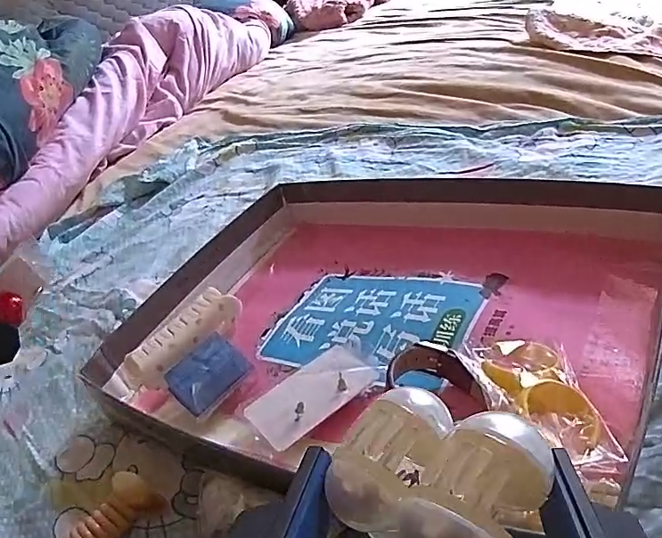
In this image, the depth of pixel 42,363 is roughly 42.0 cm.
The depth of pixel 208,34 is 115.2 cm.
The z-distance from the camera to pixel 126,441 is 30.5 cm.
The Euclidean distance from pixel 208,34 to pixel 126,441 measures 107.1 cm.
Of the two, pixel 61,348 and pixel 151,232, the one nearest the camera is pixel 61,348.
